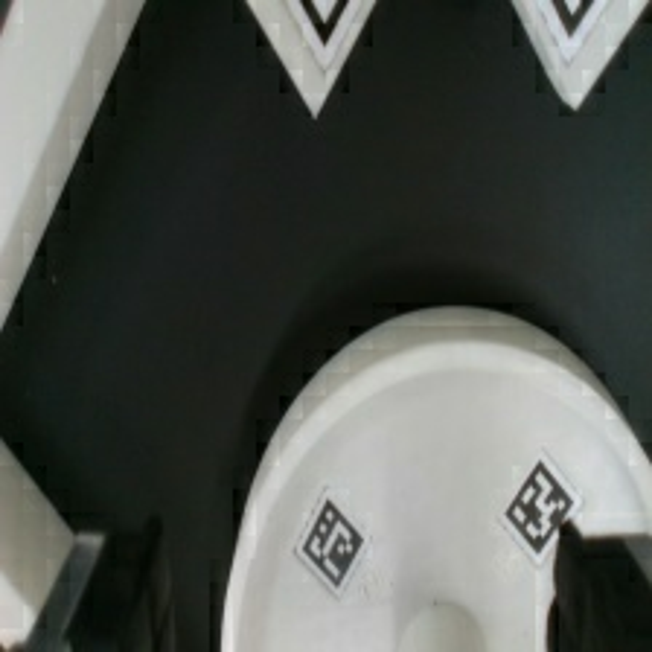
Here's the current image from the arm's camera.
Q: Range to the disc @ column 438, row 438?
A: ~190 millimetres
Q: Let me know the depth of the surface at column 545, row 342.
A: ~175 millimetres
Q: Compute the depth of the surface at column 522, row 440 in camera coordinates.
A: ~188 millimetres
Q: Could you work out the distance between the disc @ column 438, row 438 and the surface at column 545, row 342?
A: ~46 millimetres
Q: i need the depth for the surface at column 260, row 301
A: ~187 millimetres
Q: I'd like the distance from the camera to the surface at column 452, row 589.
A: ~208 millimetres
Q: Compute the depth of the surface at column 417, row 82 in camera coordinates.
A: ~164 millimetres
